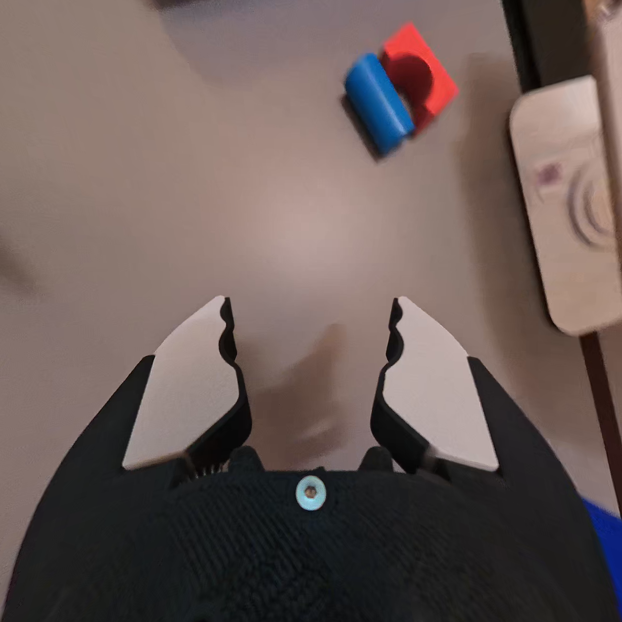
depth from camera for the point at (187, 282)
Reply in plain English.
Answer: The point at (187, 282) lies at roughly 215mm from the camera.
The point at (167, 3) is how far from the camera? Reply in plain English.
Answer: The camera depth at the point at (167, 3) is 200mm.
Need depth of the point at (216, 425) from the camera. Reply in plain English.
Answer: Along the camera's viewing axis, the point at (216, 425) is 66mm out.
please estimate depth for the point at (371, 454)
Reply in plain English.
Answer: The distance from the camera to the point at (371, 454) comes out to 60mm.
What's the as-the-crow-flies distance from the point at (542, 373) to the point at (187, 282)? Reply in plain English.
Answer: As the crow flies, the point at (542, 373) to the point at (187, 282) is 346mm.
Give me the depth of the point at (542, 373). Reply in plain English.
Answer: Looking through the camera, the point at (542, 373) is about 260mm away.
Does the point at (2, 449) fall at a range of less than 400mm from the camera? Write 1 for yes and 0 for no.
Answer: 1
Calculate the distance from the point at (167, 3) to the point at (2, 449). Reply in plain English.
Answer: Measured in 3D, the distance from the point at (167, 3) to the point at (2, 449) is 368mm.
